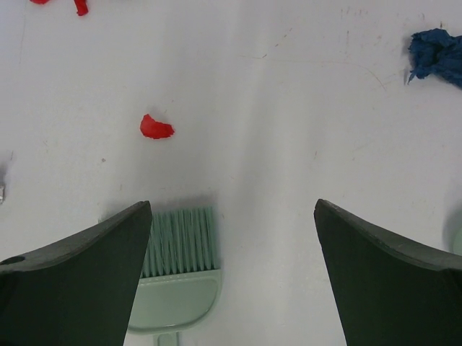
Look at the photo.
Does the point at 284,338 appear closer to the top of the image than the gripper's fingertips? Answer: No
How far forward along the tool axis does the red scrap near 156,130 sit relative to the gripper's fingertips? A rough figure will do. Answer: 6 inches
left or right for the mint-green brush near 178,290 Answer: Left
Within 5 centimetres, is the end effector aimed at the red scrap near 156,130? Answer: No
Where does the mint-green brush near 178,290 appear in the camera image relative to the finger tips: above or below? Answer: Below
